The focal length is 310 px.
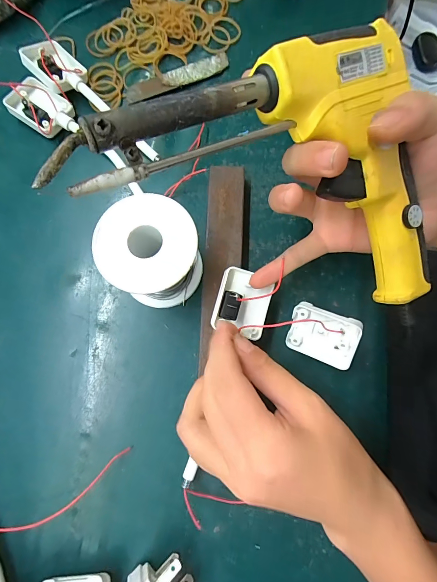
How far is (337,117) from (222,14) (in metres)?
0.246

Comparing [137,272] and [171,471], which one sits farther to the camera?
[171,471]

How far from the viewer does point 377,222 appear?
7.00 inches

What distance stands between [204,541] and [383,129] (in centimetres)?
27.7

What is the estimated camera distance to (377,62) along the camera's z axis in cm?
15.5

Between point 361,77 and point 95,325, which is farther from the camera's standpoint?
point 95,325

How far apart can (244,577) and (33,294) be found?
0.867 ft

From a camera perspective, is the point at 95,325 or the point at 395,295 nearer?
the point at 395,295

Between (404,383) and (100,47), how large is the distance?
465mm

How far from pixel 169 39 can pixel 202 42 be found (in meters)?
0.032

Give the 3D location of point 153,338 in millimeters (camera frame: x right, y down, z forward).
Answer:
(-52, 38, 248)

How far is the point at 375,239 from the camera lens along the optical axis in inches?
7.17

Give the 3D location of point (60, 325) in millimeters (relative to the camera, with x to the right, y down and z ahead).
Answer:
(-127, 27, 248)

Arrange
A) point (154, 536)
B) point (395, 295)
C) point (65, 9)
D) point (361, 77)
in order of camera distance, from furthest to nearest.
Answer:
point (65, 9) → point (154, 536) → point (395, 295) → point (361, 77)

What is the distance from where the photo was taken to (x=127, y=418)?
234 millimetres

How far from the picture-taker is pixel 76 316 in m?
0.250

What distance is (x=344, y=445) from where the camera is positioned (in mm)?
165

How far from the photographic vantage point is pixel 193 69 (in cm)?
28.9

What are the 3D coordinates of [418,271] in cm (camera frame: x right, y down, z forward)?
(11.8, -1.1, 18.2)

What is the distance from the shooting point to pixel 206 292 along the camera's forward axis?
24.2cm

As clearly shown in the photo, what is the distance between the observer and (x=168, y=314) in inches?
9.86

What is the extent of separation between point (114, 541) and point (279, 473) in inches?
6.56

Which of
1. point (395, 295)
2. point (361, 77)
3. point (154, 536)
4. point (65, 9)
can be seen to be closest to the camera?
point (361, 77)
